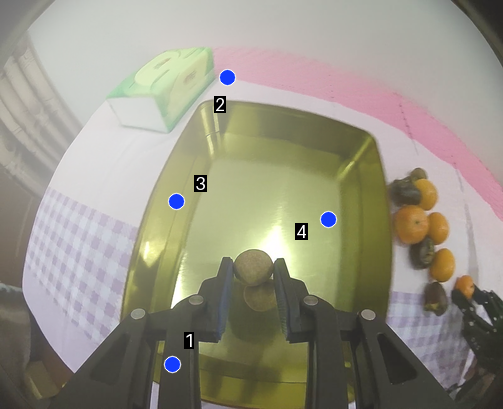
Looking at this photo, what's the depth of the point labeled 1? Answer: Approx. 0.043m
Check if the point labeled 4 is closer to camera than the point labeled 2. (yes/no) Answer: Yes
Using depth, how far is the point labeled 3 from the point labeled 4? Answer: Approx. 0.140m
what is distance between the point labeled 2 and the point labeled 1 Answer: Approx. 0.339m
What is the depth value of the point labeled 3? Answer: Approx. 0.161m
